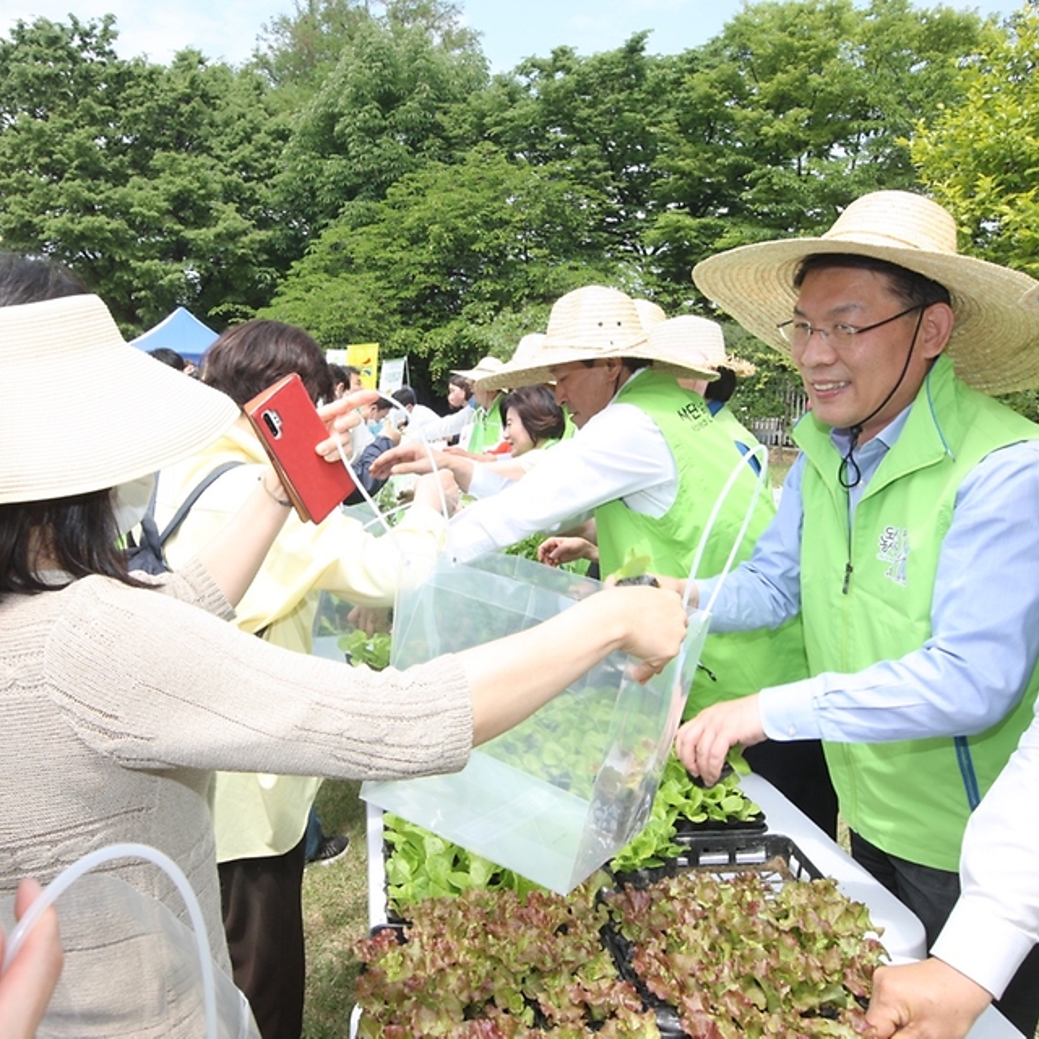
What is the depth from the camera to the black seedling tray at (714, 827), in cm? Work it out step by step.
Edges: (675, 832), (765, 822)
Real size parallel to the image plane ≈ 18.3 cm
Apparent size = √((765 − 675)² + (832 − 822)²) = 91 px
Focal length ≈ 870 px
Depth = focal length × real size / apparent size = 870 × 18.3 / 91 = 175.0 cm
